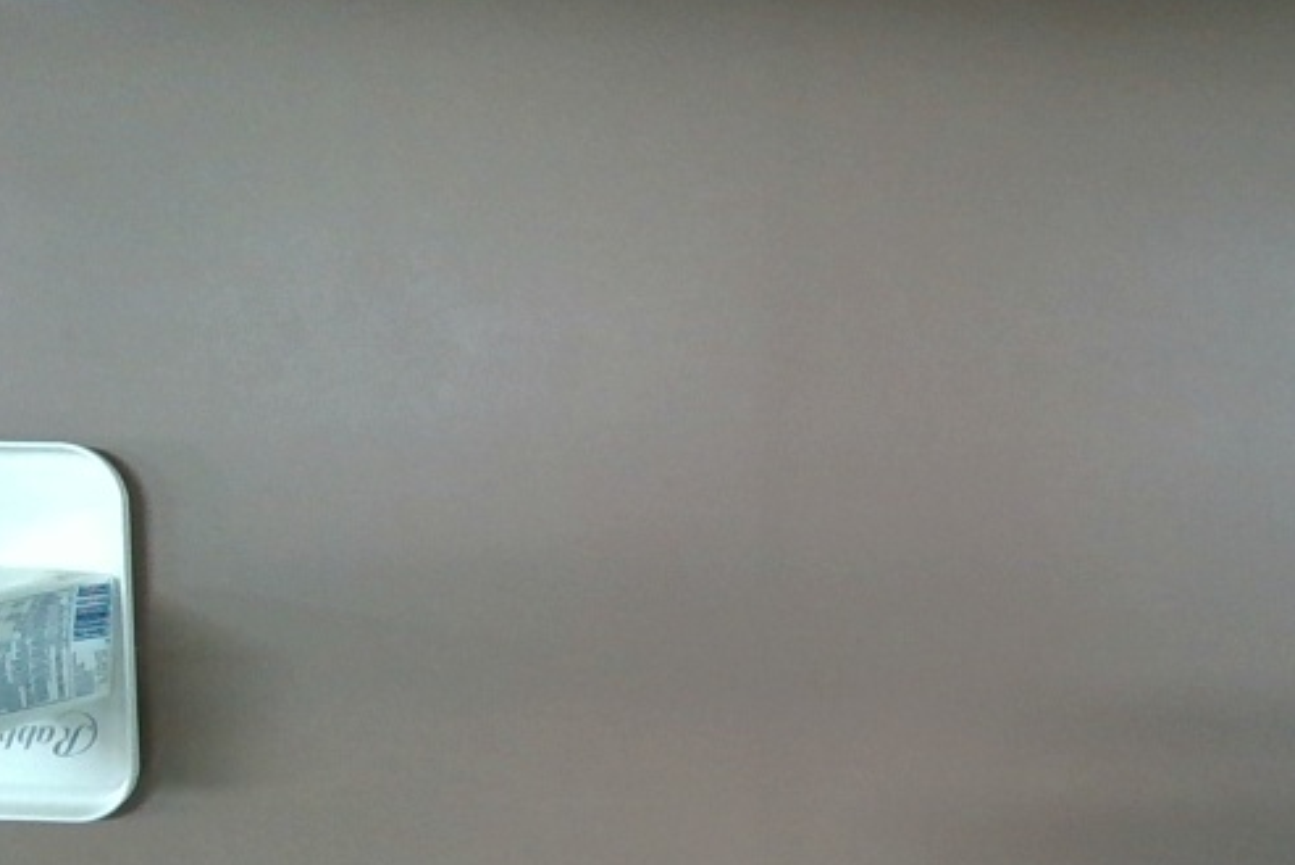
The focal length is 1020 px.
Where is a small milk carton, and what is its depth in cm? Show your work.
Pixel: (32, 627)
Edges: (35, 571), (35, 716)
Size in the image = 716 - 571 = 145 px
Physical size ≈ 7.7 cm
Distance = focal length · physical size / size in the image = 1020 · 7.7 / 145 = 54.2 cm
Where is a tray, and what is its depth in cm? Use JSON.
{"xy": [38, 506], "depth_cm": 57.4}
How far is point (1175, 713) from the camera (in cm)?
58.0
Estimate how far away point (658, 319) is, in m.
0.564
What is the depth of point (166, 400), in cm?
57.4
